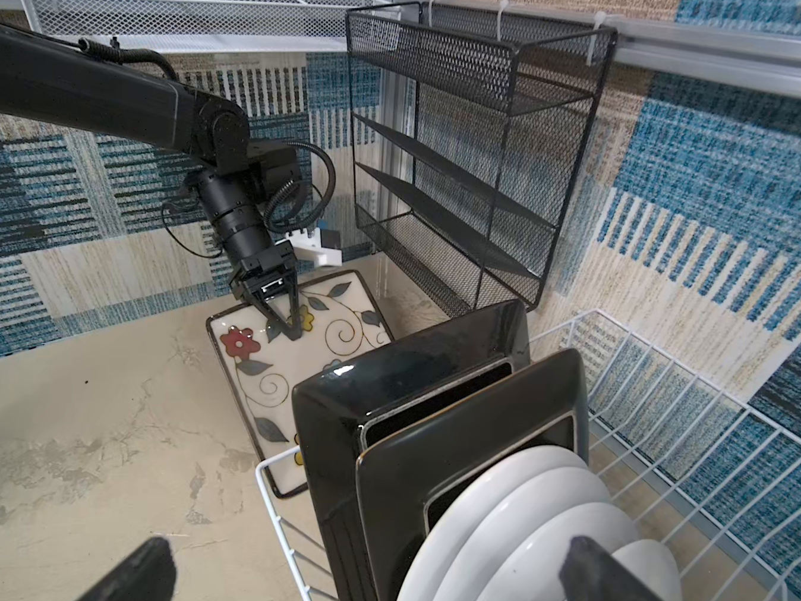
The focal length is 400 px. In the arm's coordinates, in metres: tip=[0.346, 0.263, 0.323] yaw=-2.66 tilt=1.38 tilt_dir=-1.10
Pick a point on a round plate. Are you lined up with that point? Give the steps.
Round plate: at (563, 488)
Going straight down, the gripper lands: below the image
Error right in the image ≈ 0.131 m
Error up in the image ≈ 0.100 m
Image right, in the arm's axes = (cos(yaw), sin(yaw)) = (cos(-2.66), sin(-2.66)) = (-0.886, -0.463)
Image up, in the arm's axes = (-sin(yaw), cos(yaw)) = (0.463, -0.886)
Move = error right · image right + error up · image up = 0.131 · (-0.886, -0.463) + 0.100 · (0.463, -0.886) = (-0.070, -0.149) m
Target = tip + move = (0.346, 0.263) + (-0.070, -0.149) = (0.276, 0.114) m
Length of the move = √((-0.070)² + (-0.149)²) = 0.165 m
Lined up (within 0.02 m)? 0.165 ≥ 0.02, so no
